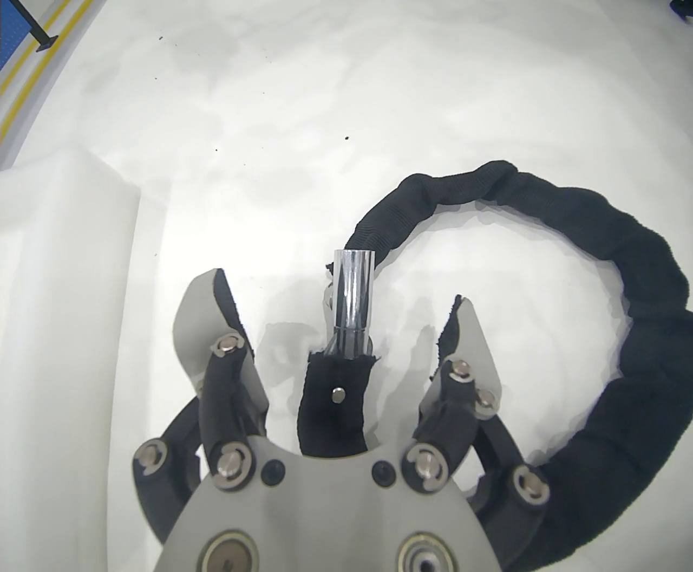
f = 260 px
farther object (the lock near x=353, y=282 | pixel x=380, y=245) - pixel x=380, y=245
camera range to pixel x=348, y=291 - 11.3 cm
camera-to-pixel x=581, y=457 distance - 11.0 cm
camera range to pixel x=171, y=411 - 14.0 cm
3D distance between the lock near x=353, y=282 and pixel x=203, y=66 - 26.6 cm
